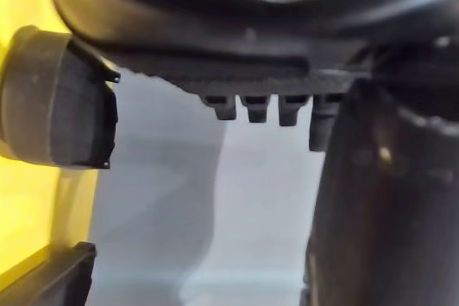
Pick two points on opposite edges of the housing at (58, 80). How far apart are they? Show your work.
Actual size ≈ 12.7 cm
Opposite edges: (48, 165), (64, 34)
Apparent size = √((64 − 48)² + (165 − 34)²) = 132 px
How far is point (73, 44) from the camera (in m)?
0.260
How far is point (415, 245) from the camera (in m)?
0.049
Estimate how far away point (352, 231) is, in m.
0.056
